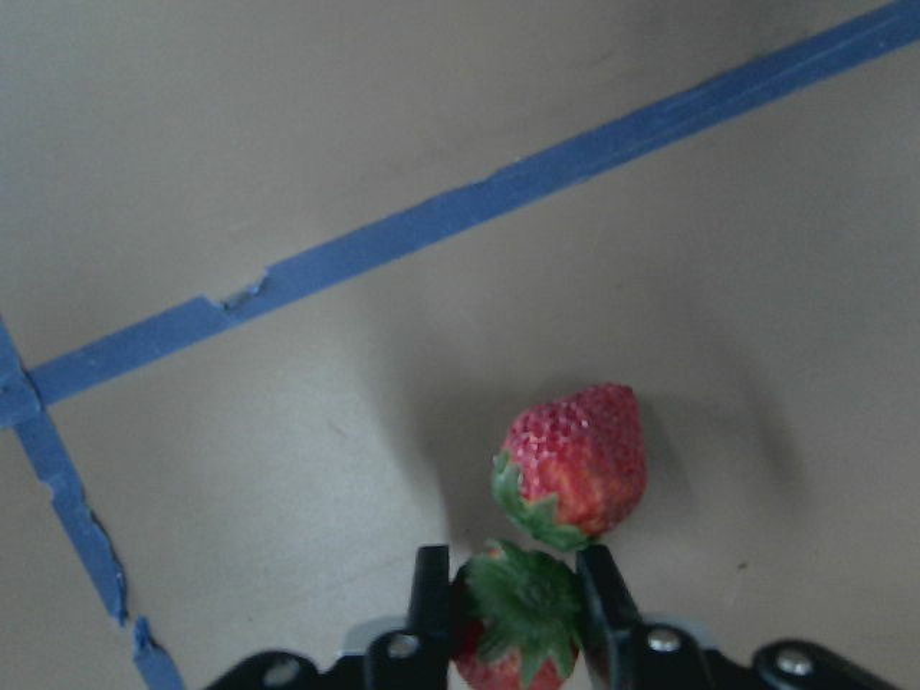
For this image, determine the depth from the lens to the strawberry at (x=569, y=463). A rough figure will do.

The camera is 14 centimeters from the strawberry at (x=569, y=463).

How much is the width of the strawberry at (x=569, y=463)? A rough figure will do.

Approximately 4 centimeters.

